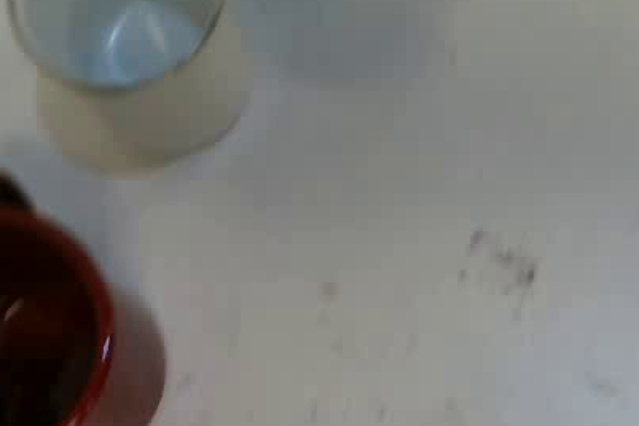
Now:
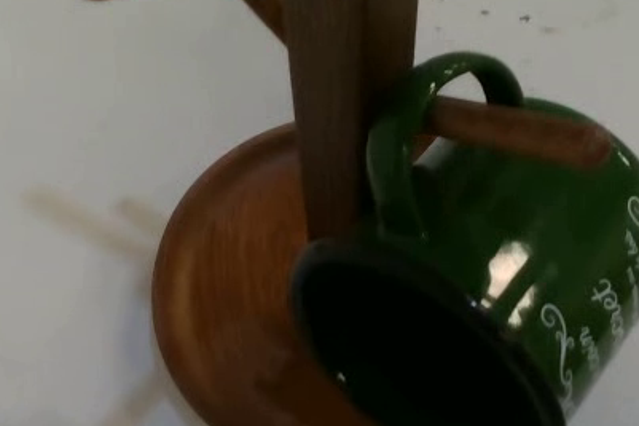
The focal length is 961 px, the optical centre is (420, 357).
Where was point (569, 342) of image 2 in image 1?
out of view
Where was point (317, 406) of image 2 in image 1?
out of view
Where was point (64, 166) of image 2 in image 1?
out of view
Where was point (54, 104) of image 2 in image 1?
out of view
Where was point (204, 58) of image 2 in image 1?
out of view
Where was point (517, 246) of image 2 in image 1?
out of view
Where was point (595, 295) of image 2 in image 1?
out of view
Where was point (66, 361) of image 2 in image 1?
out of view
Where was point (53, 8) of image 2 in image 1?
out of view
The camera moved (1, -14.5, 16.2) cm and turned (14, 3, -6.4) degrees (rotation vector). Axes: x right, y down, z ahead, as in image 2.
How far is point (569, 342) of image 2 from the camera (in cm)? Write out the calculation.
Same point in image 1: out of view, so can't triangulate
Estimated depth ≈ 23.9 cm
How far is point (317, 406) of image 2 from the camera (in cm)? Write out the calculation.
Same point in image 1: out of view, so can't triangulate
Estimated depth ≈ 34.7 cm
